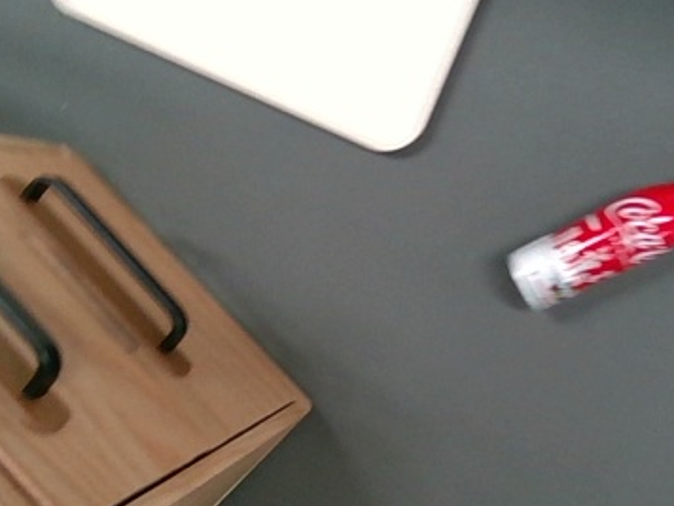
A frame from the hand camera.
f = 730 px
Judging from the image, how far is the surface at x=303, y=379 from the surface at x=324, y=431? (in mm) 51 mm
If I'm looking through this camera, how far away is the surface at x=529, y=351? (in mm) 607 mm
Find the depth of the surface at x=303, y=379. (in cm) 67.4 cm
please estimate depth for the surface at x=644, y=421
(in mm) 579 mm
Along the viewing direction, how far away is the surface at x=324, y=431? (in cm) 67.0 cm
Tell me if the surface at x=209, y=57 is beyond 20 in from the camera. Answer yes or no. yes
